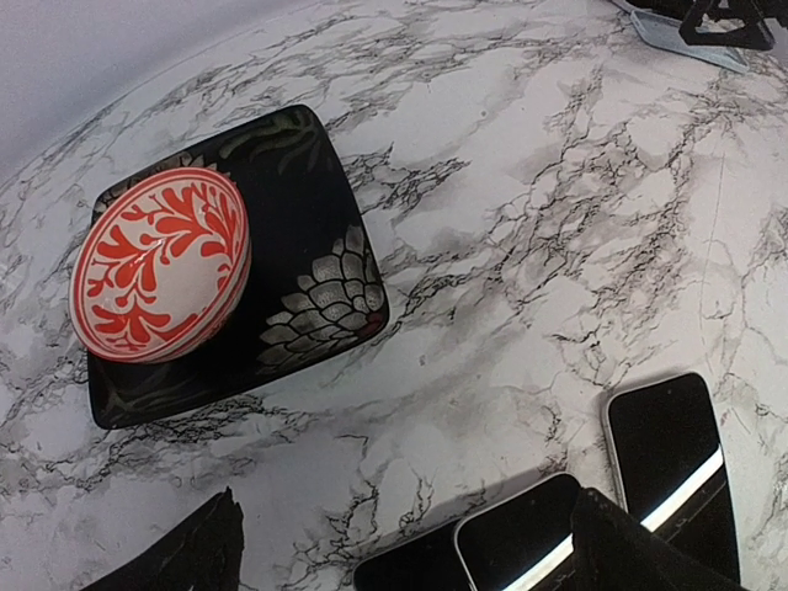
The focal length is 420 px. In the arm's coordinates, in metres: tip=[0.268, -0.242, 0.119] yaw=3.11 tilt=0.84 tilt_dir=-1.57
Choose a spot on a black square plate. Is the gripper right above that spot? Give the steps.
Black square plate: at (313, 302)
Spot straight below the gripper: (416, 497)
Gap right in the picture ≈ -0.054 m
Gap up in the picture ≈ 0.105 m
Picture right, in the arm's axes = (cos(yaw), sin(yaw)) = (cos(3.11), sin(3.11)) = (-1.000, 0.032)
Picture up, in the arm's axes = (-sin(yaw), cos(yaw)) = (-0.032, -1.000)
Move = gap right × picture right + gap up × picture up = -0.054 × (-1.000, 0.032) + 0.105 × (-0.032, -1.000) = (0.051, -0.107) m
New position = tip + move = (0.268, -0.242) + (0.051, -0.107) = (0.319, -0.349) m
Length of the move = √(0.051² + (-0.107)²) = 0.119 m
Lined up (within 0.02 m)? 0.119 ≥ 0.02, so no
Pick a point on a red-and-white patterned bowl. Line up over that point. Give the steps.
Red-and-white patterned bowl: at (160, 276)
Spot straight below the gripper: (416, 497)
Gap right in the picture ≈ -0.154 m
Gap up in the picture ≈ 0.121 m
Picture right, in the arm's axes = (cos(yaw), sin(yaw)) = (cos(3.11), sin(3.11)) = (-1.000, 0.032)
Picture up, in the arm's axes = (-sin(yaw), cos(yaw)) = (-0.032, -1.000)
Move = gap right × picture right + gap up × picture up = -0.154 × (-1.000, 0.032) + 0.121 × (-0.032, -1.000) = (0.150, -0.126) m
New position = tip + move = (0.268, -0.242) + (0.150, -0.126) = (0.418, -0.368) m
Length of the move = √(0.150² + (-0.126)²) = 0.196 m
Lined up to begin with (within 0.02 m)? 0.196 ≥ 0.02, so no
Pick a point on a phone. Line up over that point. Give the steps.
Phone: at (660, 427)
Spot straight below the gripper: (416, 497)
Gap right in the picture ≈ 0.133 m
Gap up in the picture ≈ 0.023 m
Picture right, in the arm's axes = (cos(yaw), sin(yaw)) = (cos(3.11), sin(3.11)) = (-1.000, 0.032)
Picture up, in the arm's axes = (-sin(yaw), cos(yaw)) = (-0.032, -1.000)
Move = gap right × picture right + gap up × picture up = 0.133 × (-1.000, 0.032) + 0.023 × (-0.032, -1.000) = (-0.134, -0.019) m
New position = tip + move = (0.268, -0.242) + (-0.134, -0.019) = (0.134, -0.261) m
Length of the move = √((-0.134)² + (-0.019)²) = 0.135 m
Lined up to begin with (within 0.02 m)? 0.135 ≥ 0.02, so no
